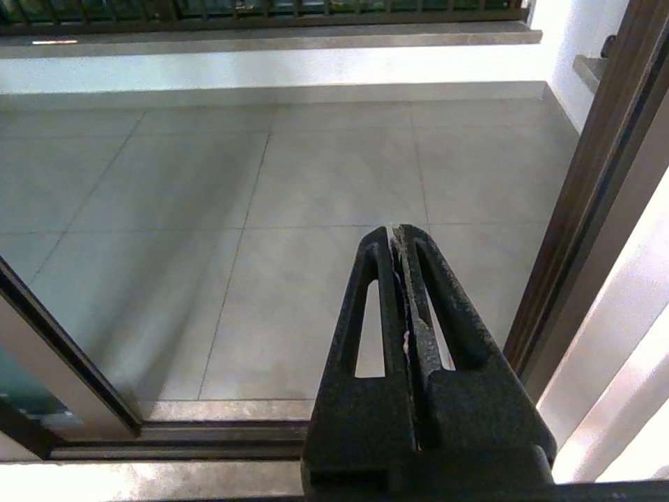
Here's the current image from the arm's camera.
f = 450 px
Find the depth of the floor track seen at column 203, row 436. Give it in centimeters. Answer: 96.5cm
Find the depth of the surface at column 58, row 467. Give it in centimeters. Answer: 94.4cm
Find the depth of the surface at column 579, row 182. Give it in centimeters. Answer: 48.4cm
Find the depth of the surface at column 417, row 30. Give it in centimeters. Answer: 179.2cm
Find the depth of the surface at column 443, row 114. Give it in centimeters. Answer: 174.4cm
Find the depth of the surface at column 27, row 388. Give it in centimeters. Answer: 89.6cm
